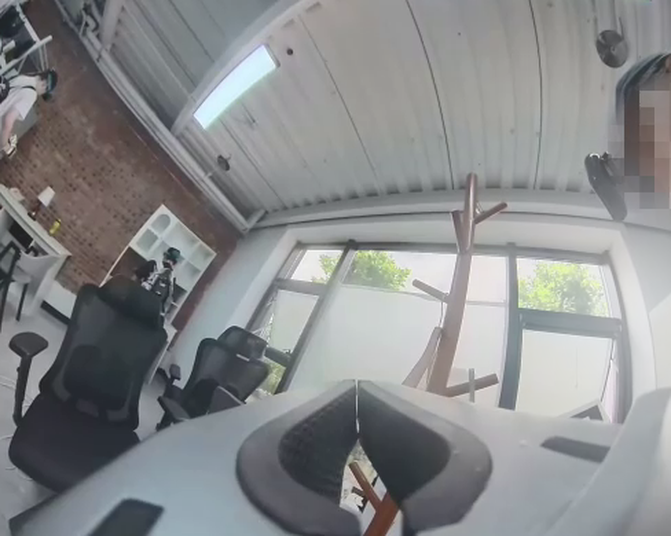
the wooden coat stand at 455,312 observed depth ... 0.33 metres
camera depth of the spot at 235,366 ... 1.21 metres
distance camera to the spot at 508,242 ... 1.51 metres
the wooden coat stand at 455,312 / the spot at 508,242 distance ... 1.80 metres
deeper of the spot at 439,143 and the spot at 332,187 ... The spot at 332,187
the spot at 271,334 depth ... 2.43 metres
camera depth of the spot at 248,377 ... 1.26 metres
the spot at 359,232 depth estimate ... 2.35 metres
